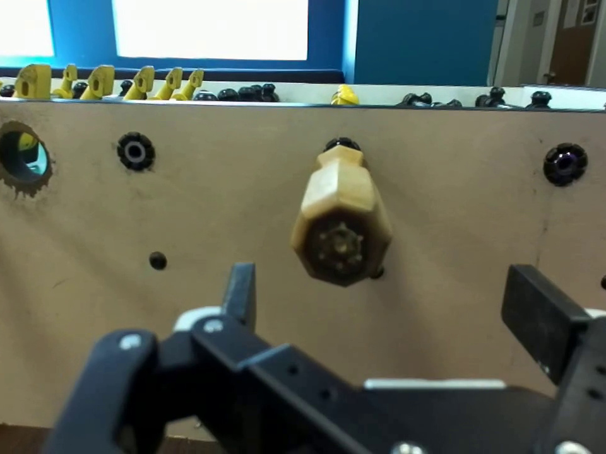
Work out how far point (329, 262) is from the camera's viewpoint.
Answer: 16.2 centimeters
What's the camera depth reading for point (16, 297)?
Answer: 36.6 centimeters
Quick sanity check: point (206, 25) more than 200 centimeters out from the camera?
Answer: Yes
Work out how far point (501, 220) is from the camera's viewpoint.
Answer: 32.6 centimeters
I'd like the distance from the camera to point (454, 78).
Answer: 167.1 centimeters
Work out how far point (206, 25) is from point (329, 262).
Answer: 275.5 centimeters
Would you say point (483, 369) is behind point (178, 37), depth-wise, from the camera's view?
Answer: No
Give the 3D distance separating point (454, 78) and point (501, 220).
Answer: 150.0 centimeters
